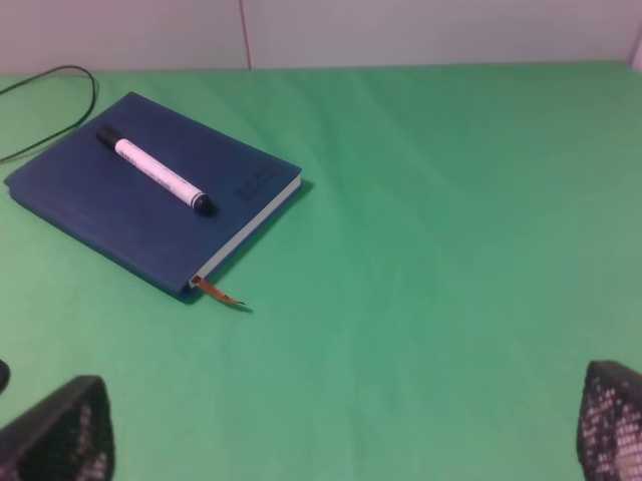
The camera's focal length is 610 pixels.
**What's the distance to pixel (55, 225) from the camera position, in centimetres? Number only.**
50.3

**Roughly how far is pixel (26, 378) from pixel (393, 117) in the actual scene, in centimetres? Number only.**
39.2

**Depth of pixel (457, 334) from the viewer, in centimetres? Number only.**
42.9

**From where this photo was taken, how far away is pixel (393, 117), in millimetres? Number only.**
603

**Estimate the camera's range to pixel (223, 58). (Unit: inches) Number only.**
25.7

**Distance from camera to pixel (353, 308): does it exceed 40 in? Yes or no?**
No.

